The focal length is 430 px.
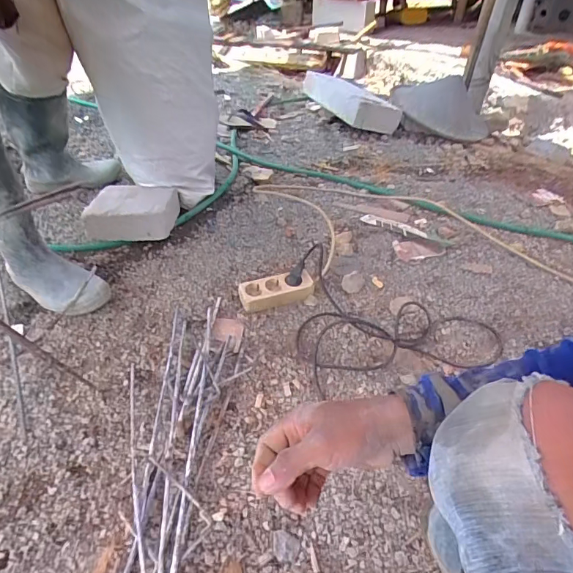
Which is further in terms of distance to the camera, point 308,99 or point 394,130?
point 308,99

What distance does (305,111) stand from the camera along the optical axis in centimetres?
201.4

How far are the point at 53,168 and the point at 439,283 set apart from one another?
3.360 ft

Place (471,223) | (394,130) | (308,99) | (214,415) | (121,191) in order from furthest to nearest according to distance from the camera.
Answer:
1. (308,99)
2. (394,130)
3. (471,223)
4. (121,191)
5. (214,415)

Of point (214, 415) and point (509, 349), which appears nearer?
point (214, 415)

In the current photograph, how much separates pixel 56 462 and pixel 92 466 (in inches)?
2.04

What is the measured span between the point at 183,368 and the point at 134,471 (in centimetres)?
20.6

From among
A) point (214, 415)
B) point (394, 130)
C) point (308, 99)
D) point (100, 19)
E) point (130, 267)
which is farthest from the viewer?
point (308, 99)

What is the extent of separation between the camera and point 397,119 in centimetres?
186.8

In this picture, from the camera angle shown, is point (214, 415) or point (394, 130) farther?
point (394, 130)

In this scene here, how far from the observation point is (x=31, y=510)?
0.570 metres

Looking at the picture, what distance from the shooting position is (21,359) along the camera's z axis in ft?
2.464

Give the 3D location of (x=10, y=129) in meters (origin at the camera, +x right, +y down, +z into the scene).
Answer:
(-0.661, -0.377, 1.023)

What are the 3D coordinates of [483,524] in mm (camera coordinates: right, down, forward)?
(105, 126, 226)

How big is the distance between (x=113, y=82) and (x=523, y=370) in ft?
3.015

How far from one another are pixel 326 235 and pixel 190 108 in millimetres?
461

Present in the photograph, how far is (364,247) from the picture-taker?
1.117 meters

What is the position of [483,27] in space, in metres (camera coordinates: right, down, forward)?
(0.910, -1.193, 1.966)

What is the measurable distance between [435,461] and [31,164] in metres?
1.211

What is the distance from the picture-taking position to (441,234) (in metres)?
1.174

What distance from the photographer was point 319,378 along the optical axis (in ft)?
2.502

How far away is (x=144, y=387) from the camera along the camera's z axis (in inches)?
28.99

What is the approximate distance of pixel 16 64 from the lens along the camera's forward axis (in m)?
0.841
